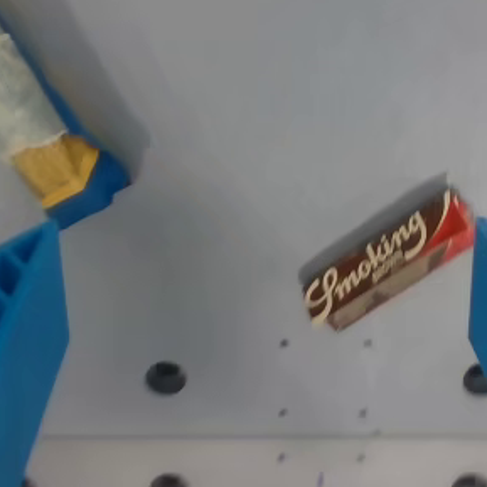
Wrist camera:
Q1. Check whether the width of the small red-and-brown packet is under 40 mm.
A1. yes

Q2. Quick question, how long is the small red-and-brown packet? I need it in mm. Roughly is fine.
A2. Roughly 76 mm at its longest.

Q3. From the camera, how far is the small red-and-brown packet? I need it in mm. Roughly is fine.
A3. Maybe 401 mm.

